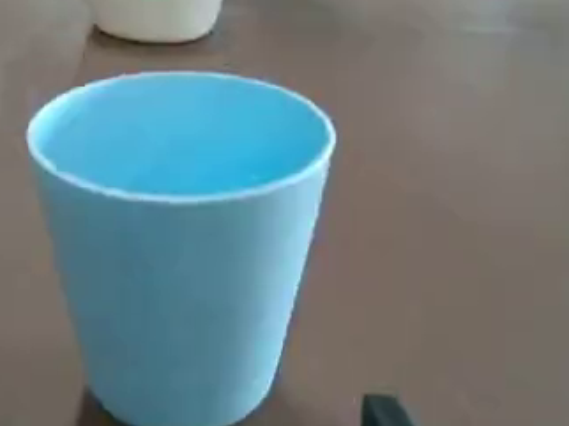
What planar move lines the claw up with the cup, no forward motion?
0.004 m to the right, then 0.038 m up
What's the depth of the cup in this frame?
0.146 m
